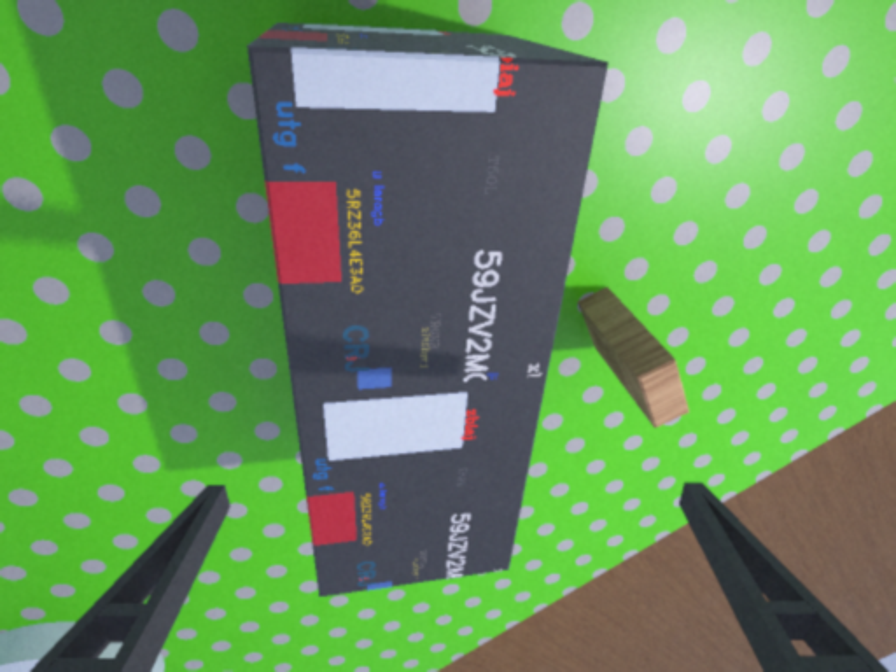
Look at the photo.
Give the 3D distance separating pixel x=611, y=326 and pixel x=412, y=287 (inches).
Approx. 4.0 in

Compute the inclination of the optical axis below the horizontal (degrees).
Approx. 55°

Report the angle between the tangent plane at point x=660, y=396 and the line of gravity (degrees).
Approx. 90°

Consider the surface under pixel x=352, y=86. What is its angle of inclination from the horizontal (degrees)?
Approx. 0°

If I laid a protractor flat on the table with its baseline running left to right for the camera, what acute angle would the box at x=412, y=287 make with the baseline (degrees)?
Approx. 87°

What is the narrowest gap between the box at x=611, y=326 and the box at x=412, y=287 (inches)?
Approx. 1.5 in

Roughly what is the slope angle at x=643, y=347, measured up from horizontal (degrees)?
Approx. 90°

